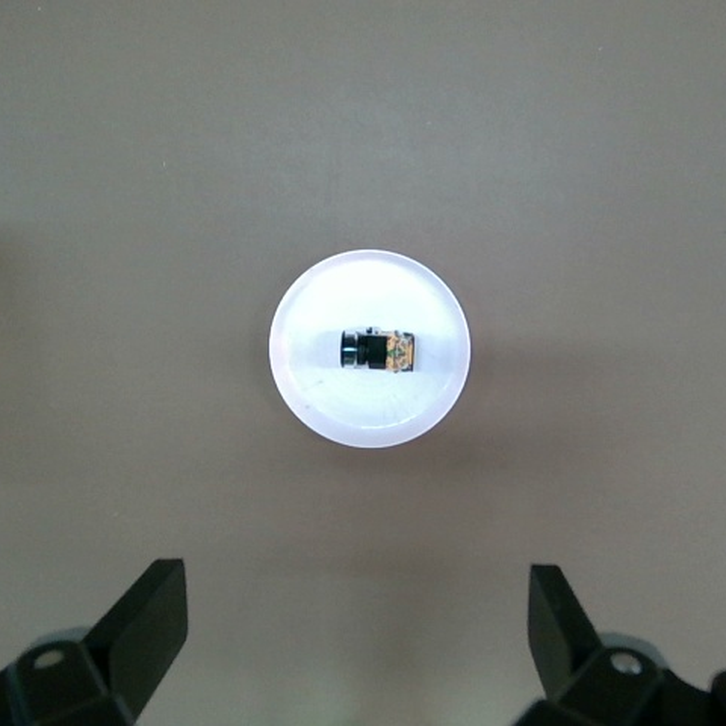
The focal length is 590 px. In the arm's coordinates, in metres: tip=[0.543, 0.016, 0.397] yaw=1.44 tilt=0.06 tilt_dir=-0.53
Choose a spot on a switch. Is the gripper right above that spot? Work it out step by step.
Switch: at (378, 351)
Spot straight below the gripper: (394, 361)
Offset right in the image ≈ -0.014 m
Offset up in the image ≈ 0.009 m
Image right, in the arm's axes = (cos(yaw), sin(yaw)) = (cos(1.44), sin(1.44)) = (0.130, 0.991)
Image up, in the arm's axes = (-sin(yaw), cos(yaw)) = (-0.991, 0.130)
Move = offset right × image right + offset up × image up = -0.014 × (0.130, 0.991) + 0.009 × (-0.991, 0.130) = (-0.011, -0.013) m
Target = tip + move = (0.543, 0.016) + (-0.011, -0.013) = (0.532, 0.003) m
Length of the move = √((-0.011)² + (-0.013)²) = 0.017 m
Lined up (within 0.02 m)? 0.017 < 0.02, so yes
